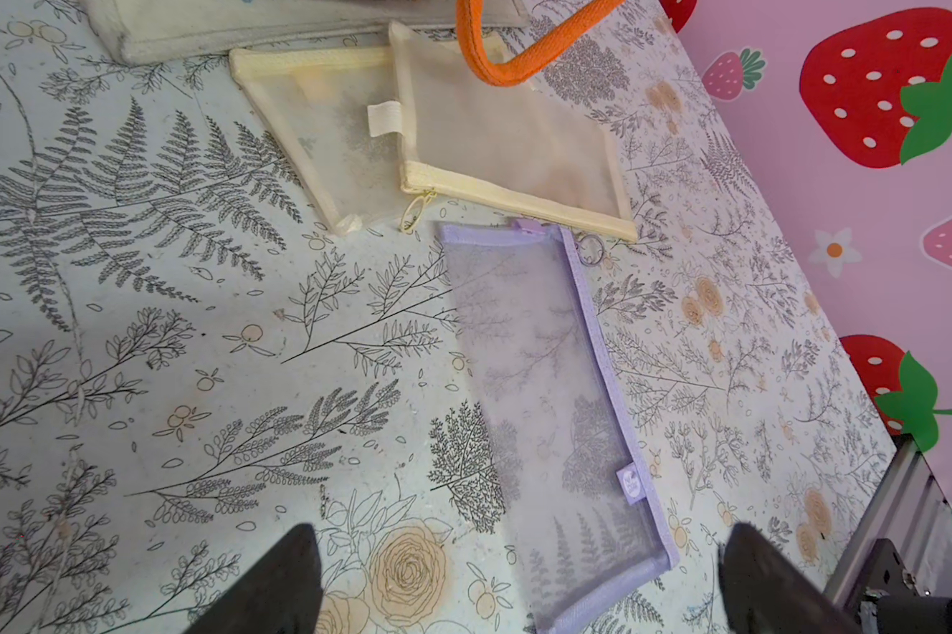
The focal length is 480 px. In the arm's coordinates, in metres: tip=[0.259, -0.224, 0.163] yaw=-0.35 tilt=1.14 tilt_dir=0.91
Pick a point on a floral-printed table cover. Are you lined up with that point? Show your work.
Floral-printed table cover: at (155, 375)
Spot straight below the gripper: (327, 573)
Error right in the picture ≈ -0.084 m
Error up in the picture ≈ 0.064 m
Picture right, in the arm's axes = (cos(yaw), sin(yaw)) = (cos(-0.35), sin(-0.35)) = (0.939, -0.343)
Picture up, in the arm's axes = (-sin(yaw), cos(yaw)) = (0.343, 0.939)
Move = error right × picture right + error up × picture up = -0.084 × (0.939, -0.343) + 0.064 × (0.343, 0.939) = (-0.057, 0.089) m
Goal = tip + move = (0.259, -0.224) + (-0.057, 0.089) = (0.202, -0.135) m
Distance to move = √((-0.057)² + 0.089²) = 0.106 m
Lined up (within 0.02 m)? 0.106 ≥ 0.02, so no
